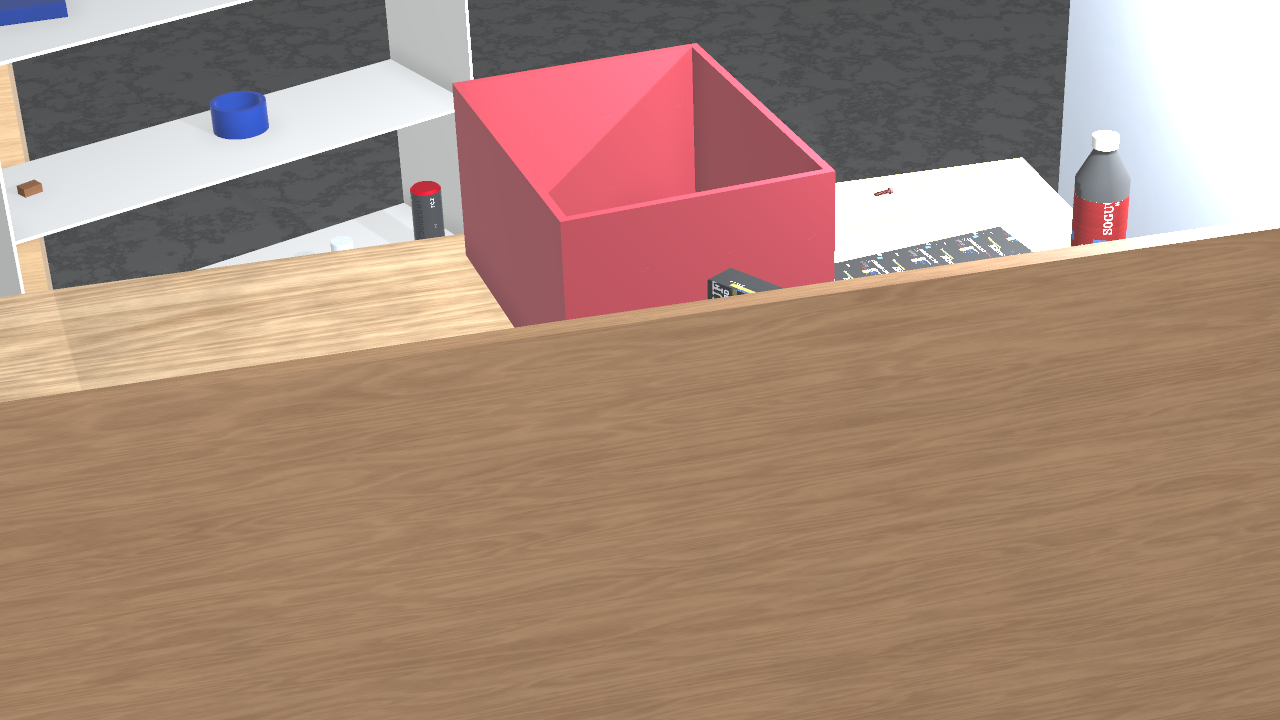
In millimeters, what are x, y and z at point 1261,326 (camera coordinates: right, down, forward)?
(526, -28, 1893)

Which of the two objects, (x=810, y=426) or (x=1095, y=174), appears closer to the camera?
(x=810, y=426)

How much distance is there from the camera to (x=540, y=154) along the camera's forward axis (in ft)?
8.635

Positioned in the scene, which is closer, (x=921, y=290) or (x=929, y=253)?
(x=921, y=290)

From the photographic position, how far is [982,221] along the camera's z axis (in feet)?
8.865

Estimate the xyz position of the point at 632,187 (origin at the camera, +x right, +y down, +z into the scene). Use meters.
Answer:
(-0.009, -0.208, 2.695)

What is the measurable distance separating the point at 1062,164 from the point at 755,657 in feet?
3.843

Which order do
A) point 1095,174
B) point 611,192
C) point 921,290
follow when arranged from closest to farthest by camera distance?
point 921,290
point 1095,174
point 611,192

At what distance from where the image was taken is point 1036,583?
6.450 ft

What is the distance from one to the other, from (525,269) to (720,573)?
625 mm

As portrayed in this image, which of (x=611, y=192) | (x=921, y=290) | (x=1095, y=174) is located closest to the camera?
(x=921, y=290)

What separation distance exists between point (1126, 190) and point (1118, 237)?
56mm

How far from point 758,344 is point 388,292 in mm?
900

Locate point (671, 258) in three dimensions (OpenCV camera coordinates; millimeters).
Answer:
(32, -104, 2295)

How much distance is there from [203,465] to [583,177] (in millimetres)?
1035

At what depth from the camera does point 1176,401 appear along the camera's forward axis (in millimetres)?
1909

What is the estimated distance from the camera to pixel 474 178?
254.9 cm

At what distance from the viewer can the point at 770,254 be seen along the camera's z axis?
7.660 feet

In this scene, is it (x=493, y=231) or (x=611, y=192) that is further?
(x=611, y=192)

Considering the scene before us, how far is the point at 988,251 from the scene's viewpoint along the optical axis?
2592mm

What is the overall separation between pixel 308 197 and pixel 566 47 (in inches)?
38.82

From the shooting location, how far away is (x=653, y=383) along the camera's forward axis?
177.3 centimetres

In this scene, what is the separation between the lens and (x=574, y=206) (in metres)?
2.679
